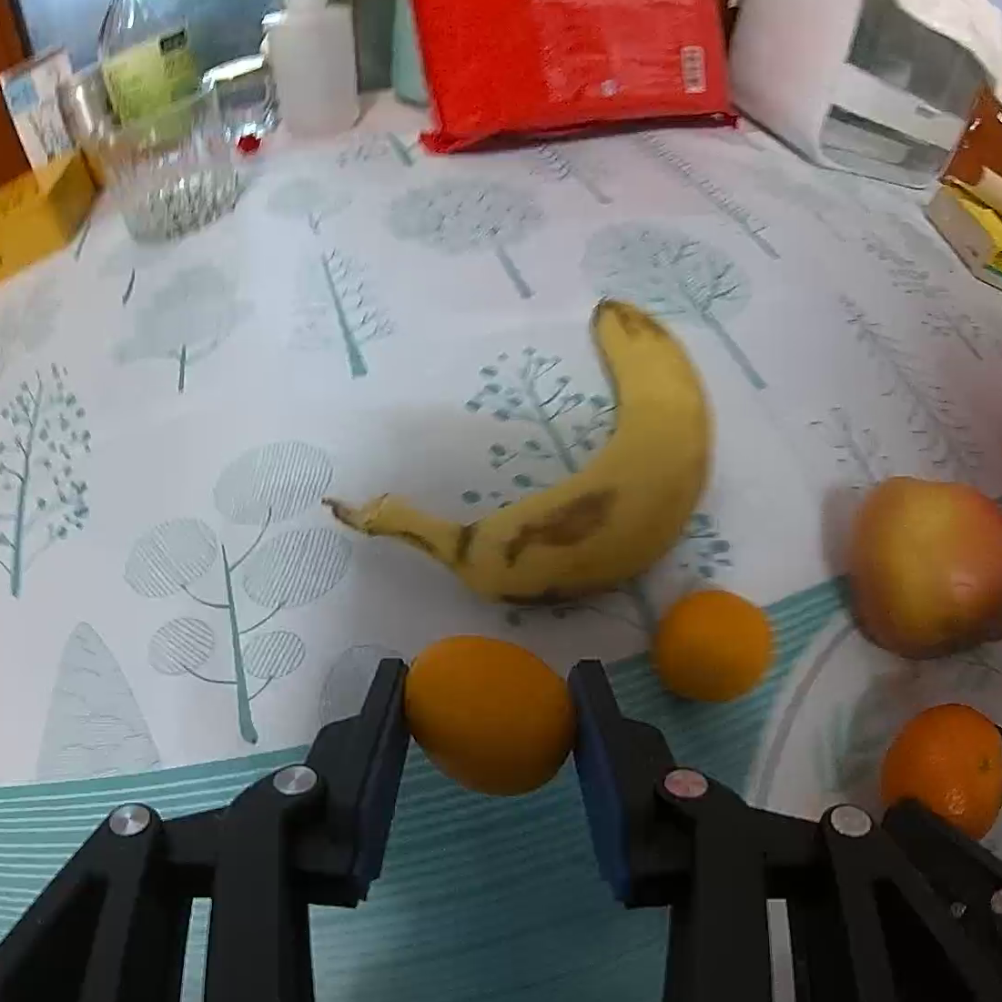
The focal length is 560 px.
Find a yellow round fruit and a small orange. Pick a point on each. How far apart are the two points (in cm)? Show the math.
Yellow round fruit: at (486, 706), depth ≈ 10.0 cm
Small orange: at (941, 743), depth ≈ 11.4 cm
Difference in the image plane ≈ 13.8 cm
Depth difference = 11.4 − 10.0 = 1.4 cm
Straight-line distance = √(difference in the image plane² + depth difference²) = √(13.8² + 1.4²) = 13.9 cm
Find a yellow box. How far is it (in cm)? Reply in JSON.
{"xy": [56, 213], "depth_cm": 25.6}
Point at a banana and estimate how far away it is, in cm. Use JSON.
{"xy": [577, 538], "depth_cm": 15.1}
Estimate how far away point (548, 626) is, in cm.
16.8
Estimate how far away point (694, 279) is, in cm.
25.2
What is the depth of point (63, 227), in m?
0.27
